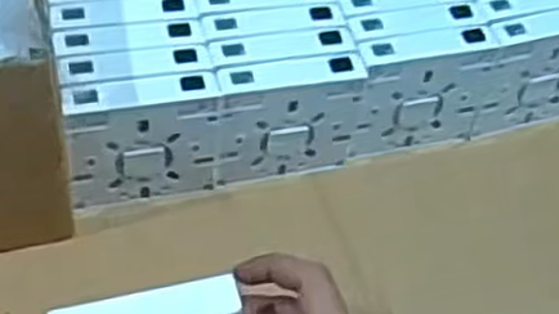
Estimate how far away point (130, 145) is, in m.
0.525
